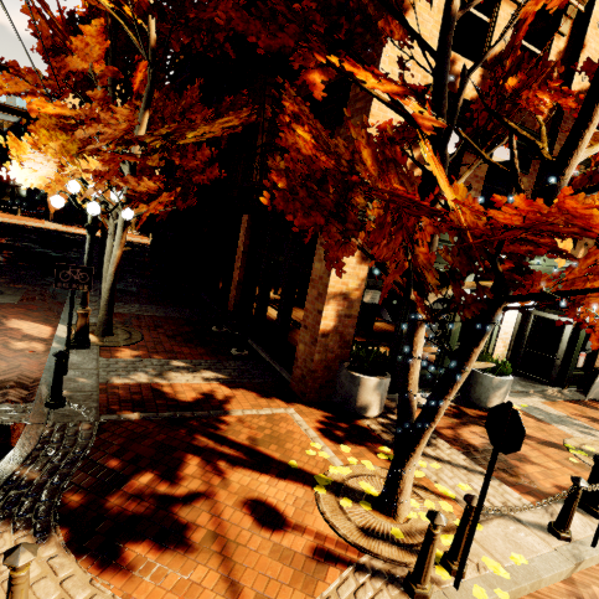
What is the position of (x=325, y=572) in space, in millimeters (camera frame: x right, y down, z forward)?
(266, 2787, 4037)

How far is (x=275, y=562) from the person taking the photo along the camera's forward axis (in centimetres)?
406

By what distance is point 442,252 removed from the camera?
369 centimetres

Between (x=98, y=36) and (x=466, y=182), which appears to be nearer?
(x=98, y=36)

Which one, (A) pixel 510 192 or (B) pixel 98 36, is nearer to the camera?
(B) pixel 98 36

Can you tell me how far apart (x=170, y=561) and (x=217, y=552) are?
47cm

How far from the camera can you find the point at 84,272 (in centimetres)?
683

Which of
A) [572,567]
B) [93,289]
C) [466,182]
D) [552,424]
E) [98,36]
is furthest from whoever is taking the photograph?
[93,289]

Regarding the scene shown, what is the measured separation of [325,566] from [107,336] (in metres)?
7.42

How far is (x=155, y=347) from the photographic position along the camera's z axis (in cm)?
938

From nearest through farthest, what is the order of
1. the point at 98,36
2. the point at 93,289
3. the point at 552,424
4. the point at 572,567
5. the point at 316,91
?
the point at 316,91
the point at 572,567
the point at 98,36
the point at 552,424
the point at 93,289

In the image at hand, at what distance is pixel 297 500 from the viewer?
4.96 m

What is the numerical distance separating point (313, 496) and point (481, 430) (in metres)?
4.75

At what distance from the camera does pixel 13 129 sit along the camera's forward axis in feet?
146

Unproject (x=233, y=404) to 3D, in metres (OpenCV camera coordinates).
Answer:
(-1.20, 1.93, 7.23)

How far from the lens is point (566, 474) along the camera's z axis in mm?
7044

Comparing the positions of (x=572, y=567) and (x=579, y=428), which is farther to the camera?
(x=579, y=428)

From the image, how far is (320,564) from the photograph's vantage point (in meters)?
4.11

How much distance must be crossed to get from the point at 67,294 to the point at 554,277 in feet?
45.0

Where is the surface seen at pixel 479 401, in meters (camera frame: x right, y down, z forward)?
(4.21, 2.39, 9.30)

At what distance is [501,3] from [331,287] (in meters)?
6.67

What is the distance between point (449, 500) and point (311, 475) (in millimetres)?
1979

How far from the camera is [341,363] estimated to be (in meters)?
7.92
